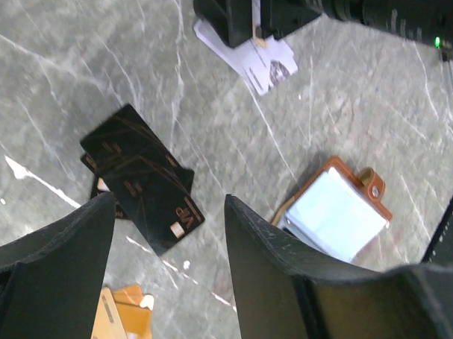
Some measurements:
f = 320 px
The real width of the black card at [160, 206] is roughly 54 millimeters.
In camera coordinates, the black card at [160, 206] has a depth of 281 millimeters.
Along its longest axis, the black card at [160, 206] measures 83 millimeters.
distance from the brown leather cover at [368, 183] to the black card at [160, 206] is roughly 201 millimeters
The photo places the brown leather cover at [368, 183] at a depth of 309 millimeters.
